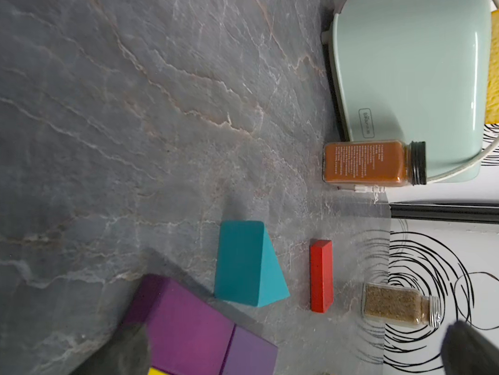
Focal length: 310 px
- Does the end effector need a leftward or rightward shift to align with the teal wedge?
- Left for the teal wedge.
